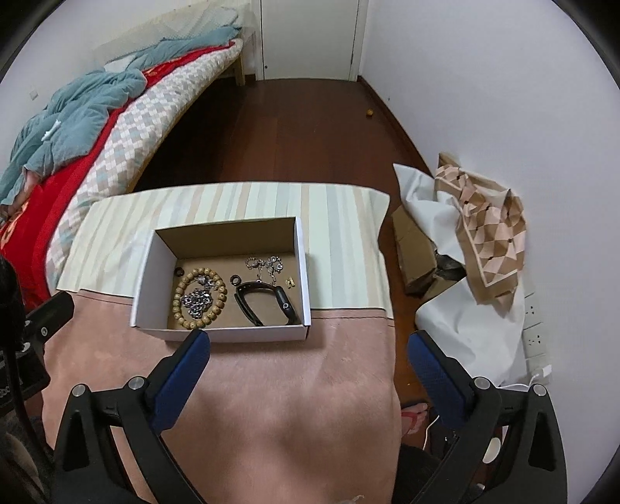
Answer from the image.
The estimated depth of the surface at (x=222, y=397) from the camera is 22.6 centimeters.
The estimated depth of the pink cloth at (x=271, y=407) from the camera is 22.5 centimeters.
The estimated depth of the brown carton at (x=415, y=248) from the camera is 68.2 centimeters.
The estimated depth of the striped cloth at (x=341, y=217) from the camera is 34.9 centimeters.
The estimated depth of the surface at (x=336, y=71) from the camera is 167.7 centimeters.
